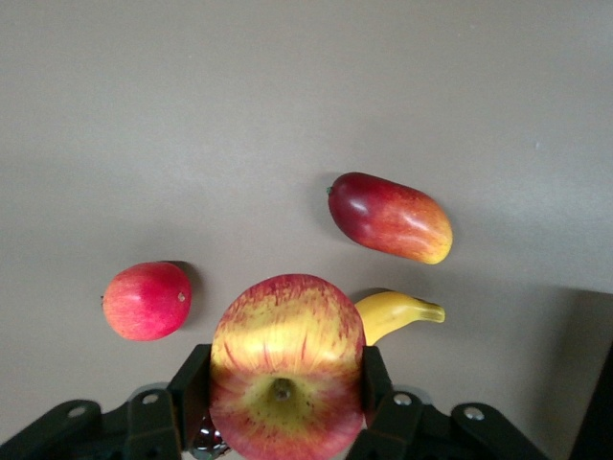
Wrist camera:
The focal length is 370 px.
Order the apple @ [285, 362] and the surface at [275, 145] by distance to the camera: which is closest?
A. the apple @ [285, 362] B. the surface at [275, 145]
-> A.
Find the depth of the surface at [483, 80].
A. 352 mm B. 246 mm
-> A.
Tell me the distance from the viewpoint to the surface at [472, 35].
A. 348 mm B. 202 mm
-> A.
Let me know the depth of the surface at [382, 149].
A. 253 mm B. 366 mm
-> B.
